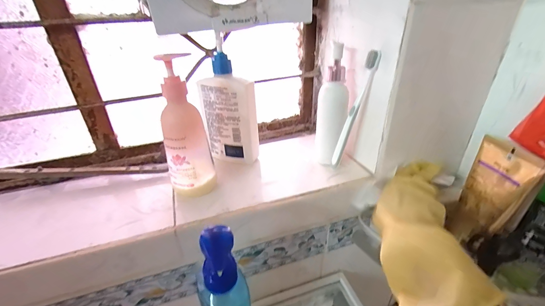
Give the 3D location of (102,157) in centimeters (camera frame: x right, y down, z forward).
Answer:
(-30.0, 0.8, 46.0)

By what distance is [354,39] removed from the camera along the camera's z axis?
399 millimetres

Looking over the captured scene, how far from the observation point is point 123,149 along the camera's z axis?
0.464 meters

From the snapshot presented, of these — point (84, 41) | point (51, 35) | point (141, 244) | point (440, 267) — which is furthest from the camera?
point (84, 41)

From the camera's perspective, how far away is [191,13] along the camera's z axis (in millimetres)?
400

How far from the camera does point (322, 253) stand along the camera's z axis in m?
0.446

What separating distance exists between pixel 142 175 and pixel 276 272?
0.880 feet

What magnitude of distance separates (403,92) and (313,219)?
220 mm

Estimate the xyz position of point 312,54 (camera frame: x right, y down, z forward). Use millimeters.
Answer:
(77, -191, 507)

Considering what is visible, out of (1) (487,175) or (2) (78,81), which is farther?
(2) (78,81)

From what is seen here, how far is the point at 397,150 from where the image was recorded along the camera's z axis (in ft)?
1.284

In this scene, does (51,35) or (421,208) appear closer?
(421,208)

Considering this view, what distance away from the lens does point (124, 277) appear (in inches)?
12.95

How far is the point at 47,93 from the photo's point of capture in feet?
1.347

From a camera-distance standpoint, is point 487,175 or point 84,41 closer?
point 487,175

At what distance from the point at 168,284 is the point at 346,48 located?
0.440m

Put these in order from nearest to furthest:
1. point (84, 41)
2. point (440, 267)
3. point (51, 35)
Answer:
point (440, 267) < point (51, 35) < point (84, 41)

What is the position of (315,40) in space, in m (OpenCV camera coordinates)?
(0.081, -0.211, 0.491)

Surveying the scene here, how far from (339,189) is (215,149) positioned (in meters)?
0.223

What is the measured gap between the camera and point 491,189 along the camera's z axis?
0.328 m

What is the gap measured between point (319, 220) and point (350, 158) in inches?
5.10

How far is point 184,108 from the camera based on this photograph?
328 millimetres

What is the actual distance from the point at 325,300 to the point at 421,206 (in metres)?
0.366
